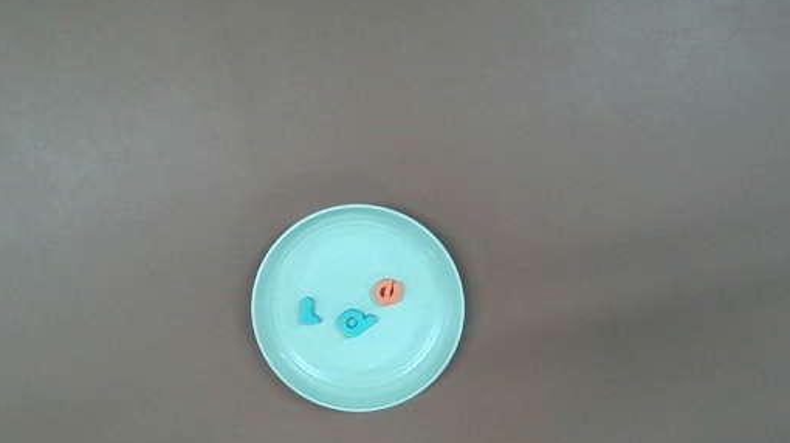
Looking at the green plate, how wide is it? 7.9 inches wide.
What distance separates the green plate from the camera? It's roughly 23.4 inches from the lens.
